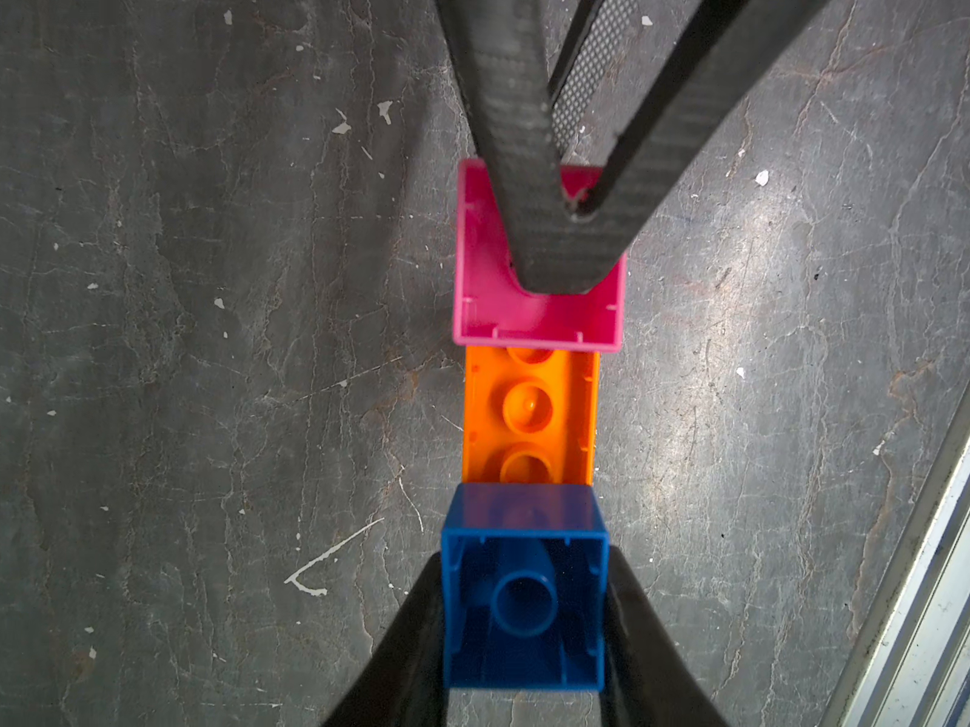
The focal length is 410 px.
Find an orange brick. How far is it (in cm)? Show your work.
Position in the image: (531, 389)
Opposite edges: (464, 414), (596, 418)
Span in the image = sqrt((596 - 464)^2 + (418 - 414)^2) = 132 px
True span: about 3.2 cm
Depth = focal length * true span / span in the image = 410 * 3.2 / 132 = 9.9 cm
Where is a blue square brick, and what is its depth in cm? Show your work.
Position in the image: (523, 536)
Opposite edges: (442, 586), (605, 587)
Span in the image = sqrt((605 - 442)^2 + (587 - 586)^2) = 163 px
True span: about 3.1 cm
Depth = focal length * true span / span in the image = 410 * 3.1 / 163 = 7.8 cm
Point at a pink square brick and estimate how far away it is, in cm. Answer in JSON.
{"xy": [503, 316], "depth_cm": 8.5}
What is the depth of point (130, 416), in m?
0.230
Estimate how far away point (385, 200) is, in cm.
21.8
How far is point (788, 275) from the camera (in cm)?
22.2
